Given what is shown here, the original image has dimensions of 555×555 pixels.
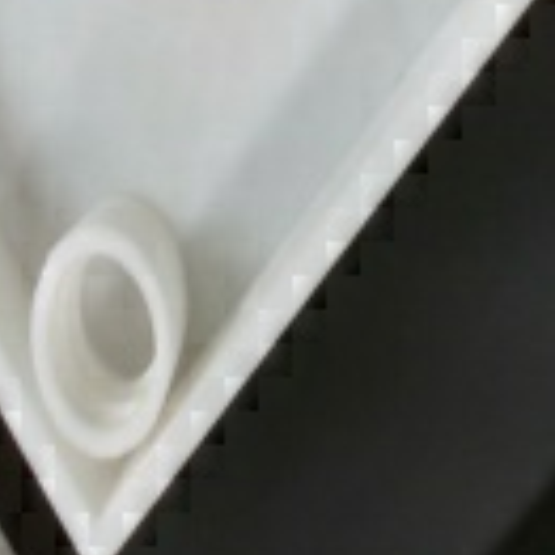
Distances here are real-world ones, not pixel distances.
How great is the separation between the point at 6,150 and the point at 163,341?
56 millimetres

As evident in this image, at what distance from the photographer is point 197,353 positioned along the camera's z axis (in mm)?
193

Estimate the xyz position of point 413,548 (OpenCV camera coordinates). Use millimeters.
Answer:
(41, 47, 200)

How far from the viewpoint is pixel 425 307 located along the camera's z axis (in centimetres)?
19.0

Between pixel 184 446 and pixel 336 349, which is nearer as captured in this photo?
pixel 184 446

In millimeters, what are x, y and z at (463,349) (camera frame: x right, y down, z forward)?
(54, 12, 191)

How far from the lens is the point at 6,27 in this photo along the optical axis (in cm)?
18.3

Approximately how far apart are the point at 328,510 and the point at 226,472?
3.1 centimetres

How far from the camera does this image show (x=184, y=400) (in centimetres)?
17.2

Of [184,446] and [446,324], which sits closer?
[184,446]

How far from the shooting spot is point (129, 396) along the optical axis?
0.600ft

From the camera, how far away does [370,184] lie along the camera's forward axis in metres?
0.159

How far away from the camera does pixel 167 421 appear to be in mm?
173

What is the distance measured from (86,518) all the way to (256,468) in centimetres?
4.9

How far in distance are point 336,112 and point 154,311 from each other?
5.7cm

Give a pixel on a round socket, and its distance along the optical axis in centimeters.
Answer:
(108, 315), 19.2 centimeters

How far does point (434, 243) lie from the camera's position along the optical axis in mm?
187
